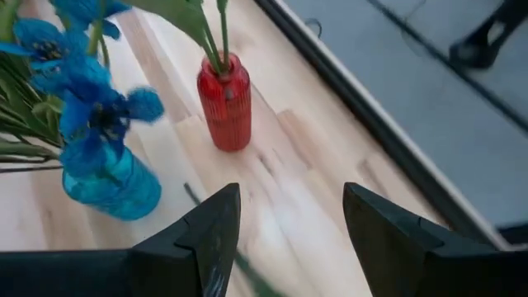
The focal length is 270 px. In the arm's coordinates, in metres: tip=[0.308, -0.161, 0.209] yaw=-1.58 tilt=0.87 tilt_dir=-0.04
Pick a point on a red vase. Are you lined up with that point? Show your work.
Red vase: at (224, 104)
Going straight down, the gripper lands at: (269, 260)
Offset right in the picture ≈ -0.048 m
Offset up in the picture ≈ 0.126 m
Picture right, in the arm's axes = (cos(yaw), sin(yaw)) = (cos(-1.58), sin(-1.58)) = (-0.009, -1.000)
Picture up, in the arm's axes = (-sin(yaw), cos(yaw)) = (1.000, -0.009)
Move = offset right × picture right + offset up × picture up = -0.048 × (-0.009, -1.000) + 0.126 × (1.000, -0.009) = (0.126, 0.047) m
Target = tip + move = (0.308, -0.161) + (0.126, 0.047) = (0.434, -0.114) m
Length of the move = √(0.126² + 0.047²) = 0.134 m
Lined up (within 0.02 m)? 0.134 ≥ 0.02, so no
